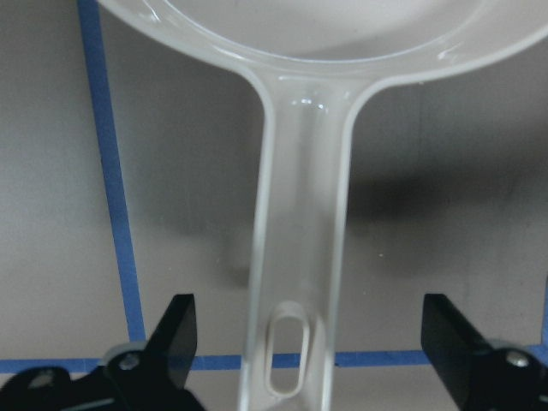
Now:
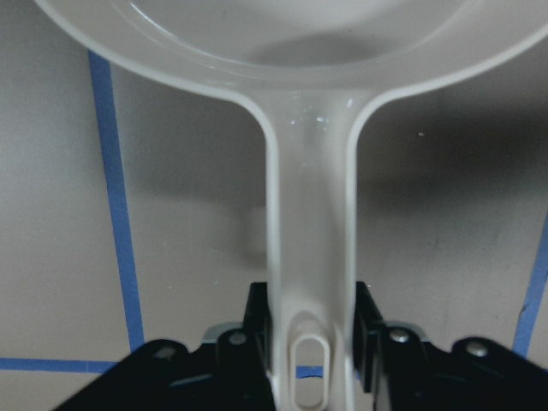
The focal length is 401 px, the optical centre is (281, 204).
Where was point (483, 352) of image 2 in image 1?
on the gripper
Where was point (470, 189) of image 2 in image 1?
[479, 141]
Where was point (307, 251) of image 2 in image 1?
[310, 189]
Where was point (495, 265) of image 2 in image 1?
[514, 224]
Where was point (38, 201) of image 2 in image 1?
[32, 181]
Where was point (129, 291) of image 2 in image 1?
[127, 276]
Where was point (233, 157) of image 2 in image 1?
[229, 122]
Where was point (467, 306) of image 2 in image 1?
[489, 273]
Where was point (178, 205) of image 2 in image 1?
[175, 176]
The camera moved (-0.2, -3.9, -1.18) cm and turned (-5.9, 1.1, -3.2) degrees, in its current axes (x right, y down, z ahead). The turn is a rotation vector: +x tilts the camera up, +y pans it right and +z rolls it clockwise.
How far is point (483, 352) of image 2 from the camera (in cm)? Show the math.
In image 1: it moves with the camera, so can't triangulate
Depth ≈ 10.1 cm
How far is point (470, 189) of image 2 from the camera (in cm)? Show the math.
In image 1: (479, 141)
Lens distortion: small
With the camera's turn undone = (479, 141) rotated by (5.9, -1.1, 3.2) degrees = (478, 110)
Parallax in y = 110 - 189 = -79 px
Pixels from centre = 110 - 204 = -94 px
Depth = (focal length · move down - pixels from centre · move ahead) / parallax = (401 · (-3.9) - (-94) · (-1.18)) / (-79) = (-1563.9 - 110.92) / (-79) = -1674.82 / (-79) = 21.2 cm
